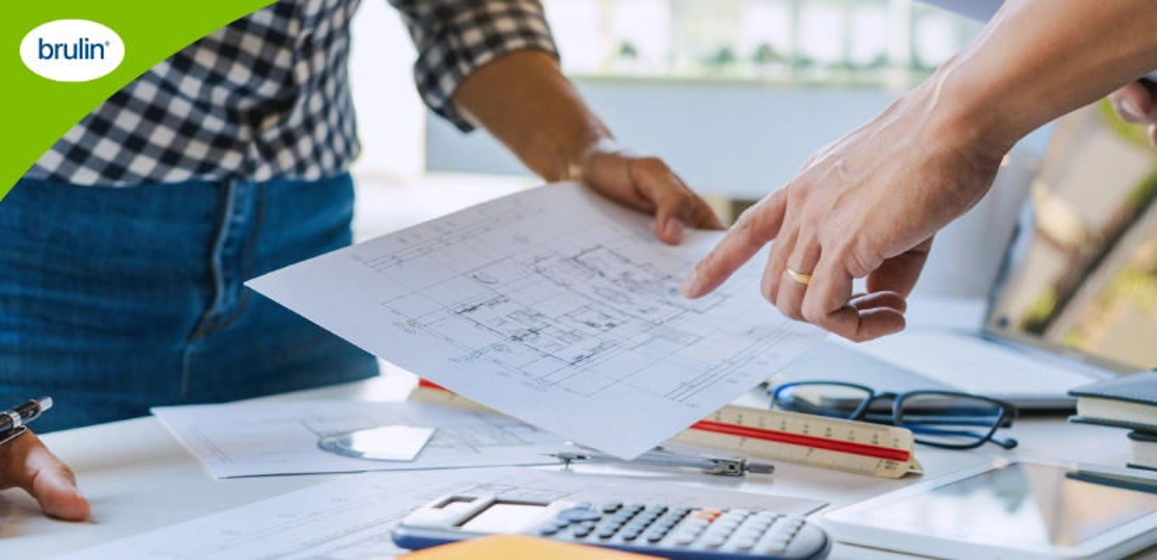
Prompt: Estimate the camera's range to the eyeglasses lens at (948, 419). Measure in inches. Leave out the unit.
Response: 38.2

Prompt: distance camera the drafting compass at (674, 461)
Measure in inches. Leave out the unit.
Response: 34.5

